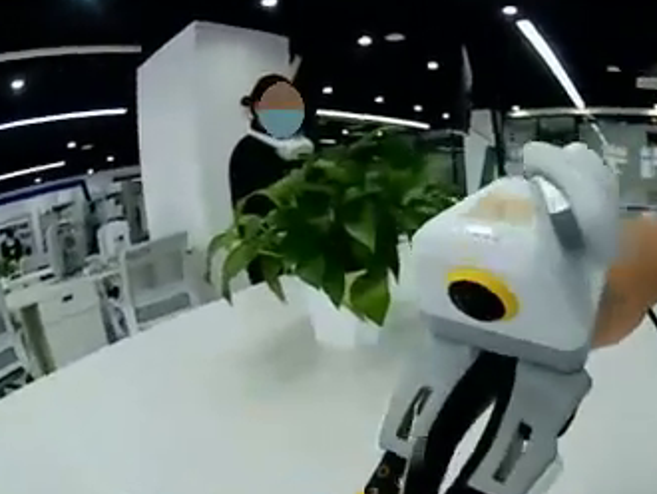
Query: Which is at a greater distance from the camera, pixel (369, 184) or pixel (86, 210)?
Result: pixel (86, 210)
Query: I need to know which of pixel (646, 383) and pixel (148, 188) is farther from the camera.
Result: pixel (148, 188)
Query: Work out how far pixel (646, 383) is from pixel (148, 188).
Result: about 151 in
Query: Pixel (88, 397) is how far from the camera?
Result: about 24 in
Query: Which is closer to where the photo was taken from, pixel (128, 98) or pixel (413, 485)?
Result: pixel (413, 485)
Query: How much distance lies between pixel (128, 98) and pixel (88, 397), point to point?
Result: about 186 in
Query: what's the real distance pixel (369, 184) to pixel (86, 210)
Result: about 223 in
